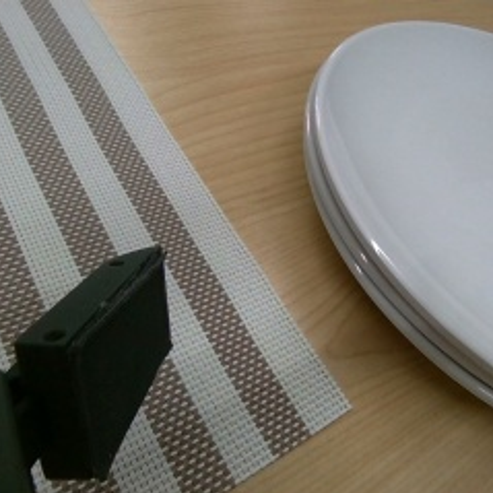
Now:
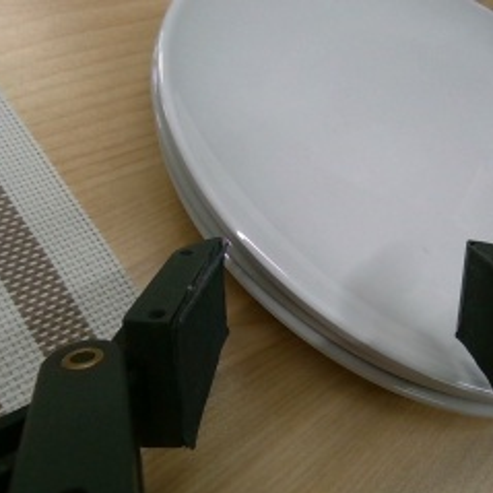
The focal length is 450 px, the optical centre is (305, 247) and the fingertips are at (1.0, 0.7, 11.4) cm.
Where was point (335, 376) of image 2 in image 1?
[460, 405]
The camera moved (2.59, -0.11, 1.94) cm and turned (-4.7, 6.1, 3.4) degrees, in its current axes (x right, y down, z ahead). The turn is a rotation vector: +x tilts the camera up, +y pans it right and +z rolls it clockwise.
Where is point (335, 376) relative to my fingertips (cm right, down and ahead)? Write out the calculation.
In image 1: (460, 405)
Lens distortion: small
With the camera's turn undone = (460, 405) rotated by (4.7, -6.1, -3.4) degrees = (413, 353)
Disparity in x = 413 - 335 = 78 px
Pixels from centre = 413 - 305 = 108 px
Depth = (focal length * move right - pixels from centre * move ahead) / disparity = (450 * 2.59 - 108 * 1.94) / 78 = (1165.5 - 209.52) / 78 = 955.98 / 78 = 12.3 cm
Right of the camera = (x - centre x) * depth / focal length = (335 - 305) * 12.3 / 450 = 0.8 cm
Down from the camera = (y - centre y) * depth / focal length = (376 - 247) * 12.3 / 450 = 3.5 cm
From the fingertips = (right, down, depth) - fingertips = (0.8, 3.5, 12.3) - (1.0, 0.7, 11.4) = (-0.2, 2.8, 0.9) cm
Between the fingers? no
